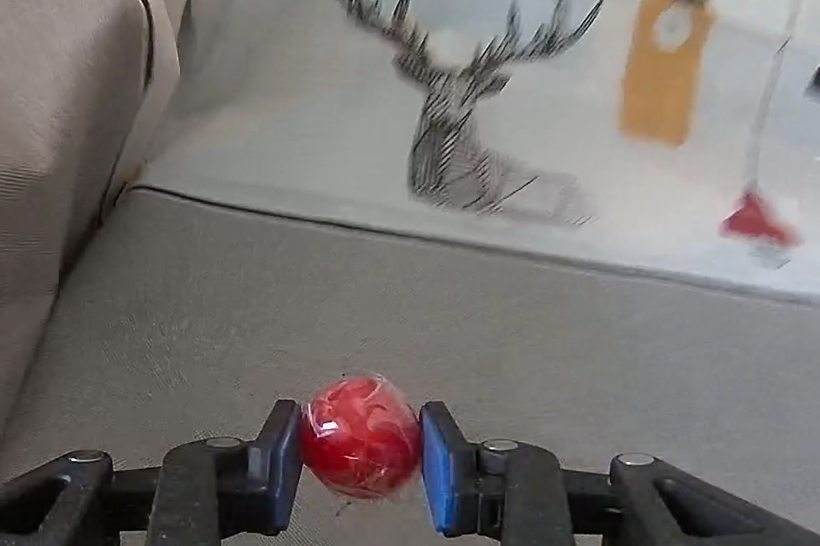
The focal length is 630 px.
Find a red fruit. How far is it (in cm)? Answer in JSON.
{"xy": [360, 431], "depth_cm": 13.7}
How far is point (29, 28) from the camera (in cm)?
19.2
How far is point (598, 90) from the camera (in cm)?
41.0
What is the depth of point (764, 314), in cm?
35.3
